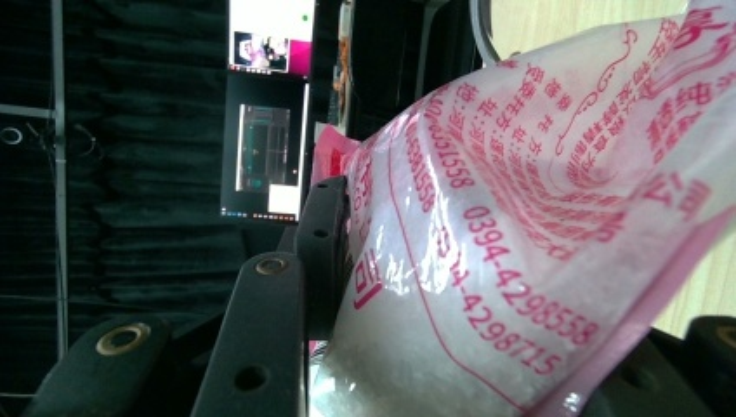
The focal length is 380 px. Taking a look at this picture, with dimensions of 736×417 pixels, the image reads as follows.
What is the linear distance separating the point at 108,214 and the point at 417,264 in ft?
7.809

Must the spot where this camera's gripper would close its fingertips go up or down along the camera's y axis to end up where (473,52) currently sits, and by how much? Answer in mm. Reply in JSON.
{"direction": "up", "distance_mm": 454}

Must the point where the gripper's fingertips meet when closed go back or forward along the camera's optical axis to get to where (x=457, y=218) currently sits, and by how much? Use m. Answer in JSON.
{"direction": "back", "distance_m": 0.041}

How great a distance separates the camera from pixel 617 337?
5.6 centimetres

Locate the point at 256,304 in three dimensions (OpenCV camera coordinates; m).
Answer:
(-0.021, 0.018, 0.069)

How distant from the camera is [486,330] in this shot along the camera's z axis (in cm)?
6.2

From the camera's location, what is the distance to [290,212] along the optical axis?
1.770 metres

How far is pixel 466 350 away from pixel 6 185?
8.788 feet

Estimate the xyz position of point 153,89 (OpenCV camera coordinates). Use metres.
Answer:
(-1.107, -0.616, 1.933)

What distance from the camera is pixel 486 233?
0.067 meters

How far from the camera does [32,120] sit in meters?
1.912

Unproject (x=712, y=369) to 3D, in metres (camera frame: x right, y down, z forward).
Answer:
(0.058, 0.027, 0.063)

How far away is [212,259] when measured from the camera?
205.8cm

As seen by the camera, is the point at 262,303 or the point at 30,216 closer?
the point at 262,303

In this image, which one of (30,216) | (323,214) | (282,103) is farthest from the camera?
(30,216)

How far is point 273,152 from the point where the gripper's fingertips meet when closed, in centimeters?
169.8

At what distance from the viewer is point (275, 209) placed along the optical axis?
176.6cm

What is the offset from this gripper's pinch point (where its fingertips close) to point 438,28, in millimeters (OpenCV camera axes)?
(236, -630, 1198)

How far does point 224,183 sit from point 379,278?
179.5 centimetres

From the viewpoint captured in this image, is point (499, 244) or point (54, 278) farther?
point (54, 278)

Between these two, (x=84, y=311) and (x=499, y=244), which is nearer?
(x=499, y=244)

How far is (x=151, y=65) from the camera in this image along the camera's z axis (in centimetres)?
191.7

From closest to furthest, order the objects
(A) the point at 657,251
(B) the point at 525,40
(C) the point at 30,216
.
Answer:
1. (A) the point at 657,251
2. (B) the point at 525,40
3. (C) the point at 30,216

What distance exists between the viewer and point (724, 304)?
0.670ft

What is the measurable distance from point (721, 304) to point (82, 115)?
245.7 centimetres

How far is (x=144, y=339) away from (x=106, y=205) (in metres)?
2.359

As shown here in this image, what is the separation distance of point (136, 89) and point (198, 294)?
1130 millimetres
